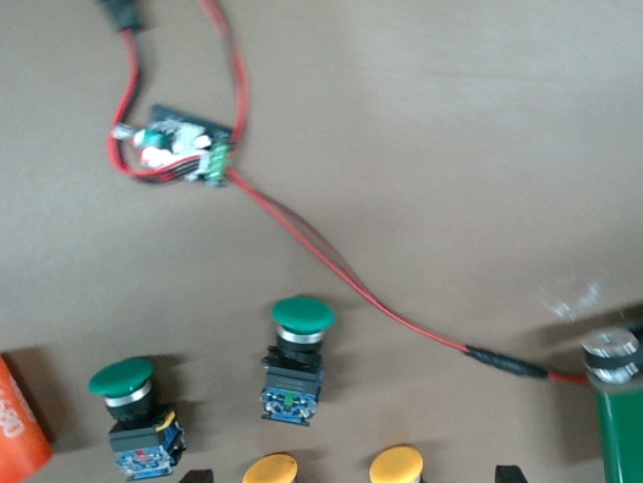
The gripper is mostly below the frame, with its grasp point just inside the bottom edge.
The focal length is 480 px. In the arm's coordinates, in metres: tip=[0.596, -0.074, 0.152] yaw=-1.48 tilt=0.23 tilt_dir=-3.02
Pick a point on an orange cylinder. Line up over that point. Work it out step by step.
Orange cylinder: pixel (21, 446)
Going straight down, the gripper lands at: (369, 316)
Gap right in the image ≈ -0.231 m
Gap up in the image ≈ -0.073 m
Image right, in the arm's axes = (cos(yaw), sin(yaw)) = (cos(-1.48), sin(-1.48)) = (0.091, -0.996)
Image up, in the arm's axes = (-sin(yaw), cos(yaw)) = (0.996, 0.091)
Move = gap right × image right + gap up × image up = -0.231 × (0.091, -0.996) + (-0.073) × (0.996, 0.091) = (-0.094, 0.223) m
Target = tip + move = (0.596, -0.074) + (-0.094, 0.223) = (0.502, 0.149) m
Length of the move = √((-0.094)² + 0.223²) = 0.242 m
Lined up before moving (within 0.02 m)? 0.242 ≥ 0.02, so no
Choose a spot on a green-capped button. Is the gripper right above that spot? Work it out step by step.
Green-capped button: pixel (119, 379)
Going straight down, the gripper lands at: (369, 316)
Gap right in the image ≈ -0.162 m
Gap up in the image ≈ -0.030 m
Image right, in the arm's axes = (cos(yaw), sin(yaw)) = (cos(-1.48), sin(-1.48)) = (0.091, -0.996)
Image up, in the arm's axes = (-sin(yaw), cos(yaw)) = (0.996, 0.091)
Move = gap right × image right + gap up × image up = -0.162 × (0.091, -0.996) + (-0.030) × (0.996, 0.091) = (-0.045, 0.159) m
Target = tip + move = (0.596, -0.074) + (-0.045, 0.159) = (0.551, 0.085) m
Length of the move = √((-0.045)² + 0.159²) = 0.165 m
Lined up (within 0.02 m)? 0.165 ≥ 0.02, so no
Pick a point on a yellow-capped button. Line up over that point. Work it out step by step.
Yellow-capped button: pixel (399, 465)
Going straight down, the gripper lands at: (369, 316)
Gap right in the image ≈ 0.018 m
Gap up in the image ≈ -0.104 m
Image right, in the arm's axes = (cos(yaw), sin(yaw)) = (cos(-1.48), sin(-1.48)) = (0.091, -0.996)
Image up, in the arm's axes = (-sin(yaw), cos(yaw)) = (0.996, 0.091)
Move = gap right × image right + gap up × image up = 0.018 × (0.091, -0.996) + (-0.104) × (0.996, 0.091) = (-0.102, -0.027) m
Target = tip + move = (0.596, -0.074) + (-0.102, -0.027) = (0.494, -0.101) m
Length of the move = √((-0.102)² + (-0.027)²) = 0.106 m
Lined up before moving (within 0.02 m)? 0.106 ≥ 0.02, so no
